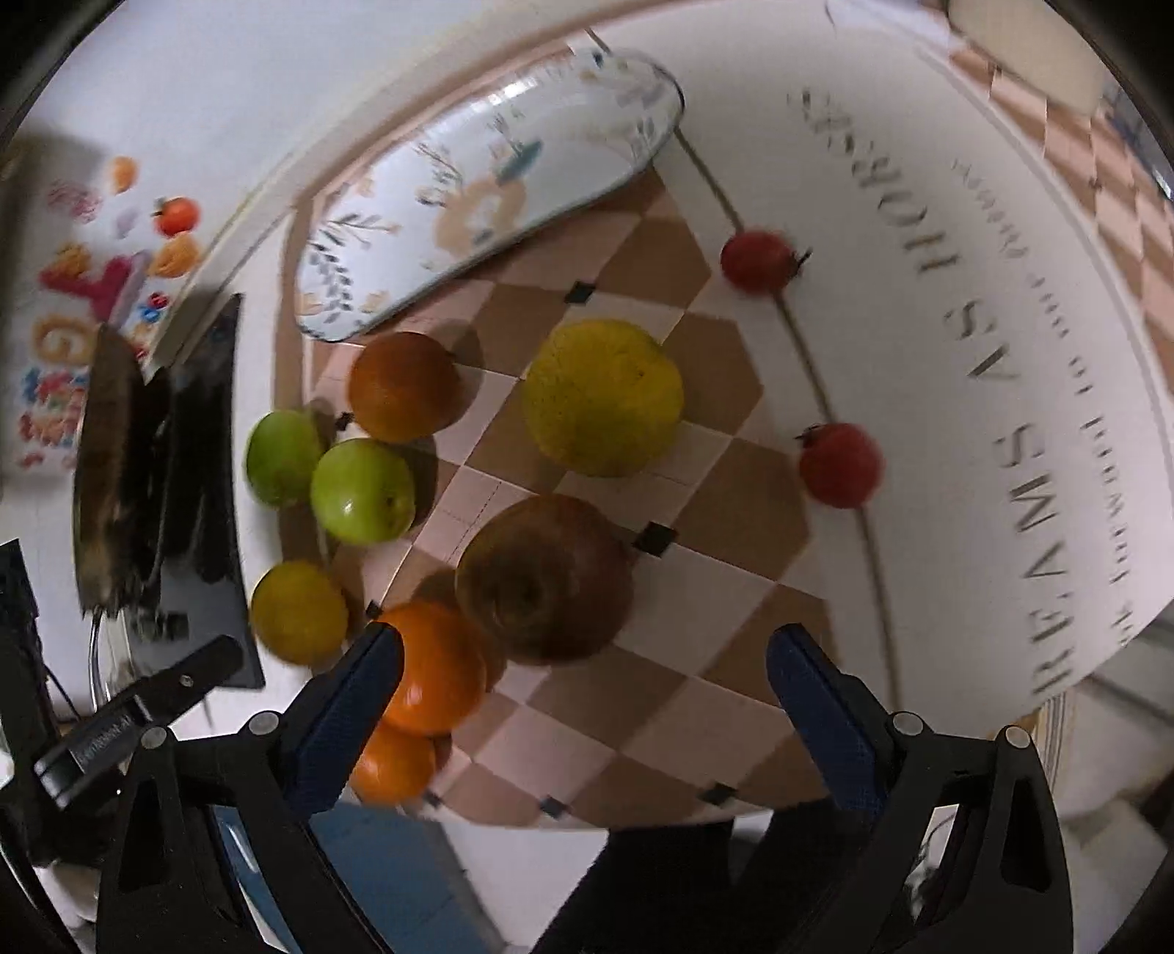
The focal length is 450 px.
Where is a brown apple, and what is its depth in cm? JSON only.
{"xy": [547, 577], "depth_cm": 14.2}
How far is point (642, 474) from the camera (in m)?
0.186
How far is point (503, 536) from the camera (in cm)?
14.9
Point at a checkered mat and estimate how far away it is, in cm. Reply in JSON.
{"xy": [661, 661], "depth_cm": 17.8}
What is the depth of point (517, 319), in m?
0.213
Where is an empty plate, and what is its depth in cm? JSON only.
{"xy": [485, 191], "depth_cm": 22.0}
